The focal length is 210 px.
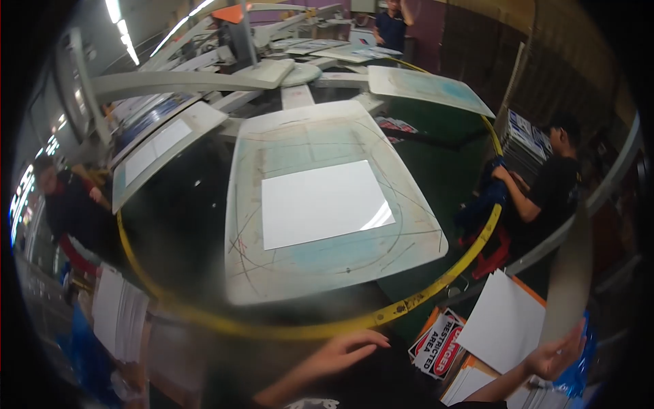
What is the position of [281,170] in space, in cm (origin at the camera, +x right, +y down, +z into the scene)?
(-16.4, -12.4, 67.1)

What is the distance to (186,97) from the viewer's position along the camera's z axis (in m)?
1.433

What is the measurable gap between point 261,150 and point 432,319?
1.239m

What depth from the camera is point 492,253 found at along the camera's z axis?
3.420 ft

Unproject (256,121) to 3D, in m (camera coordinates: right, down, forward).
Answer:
(-0.355, -0.411, 0.893)

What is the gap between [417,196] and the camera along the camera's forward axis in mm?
587

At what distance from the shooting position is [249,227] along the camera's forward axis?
559 mm

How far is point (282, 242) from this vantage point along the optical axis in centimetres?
51.6

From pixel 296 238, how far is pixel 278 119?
0.643m

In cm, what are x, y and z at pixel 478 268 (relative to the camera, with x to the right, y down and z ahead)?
(103.8, 42.3, 116.1)

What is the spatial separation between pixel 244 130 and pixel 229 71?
130.3cm

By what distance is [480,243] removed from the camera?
25.12 inches

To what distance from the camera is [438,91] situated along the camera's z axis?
1075 mm

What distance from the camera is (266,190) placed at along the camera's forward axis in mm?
618

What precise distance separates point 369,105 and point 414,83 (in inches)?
17.59

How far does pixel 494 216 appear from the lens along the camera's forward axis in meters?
0.716

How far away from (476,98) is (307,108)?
1.191 metres
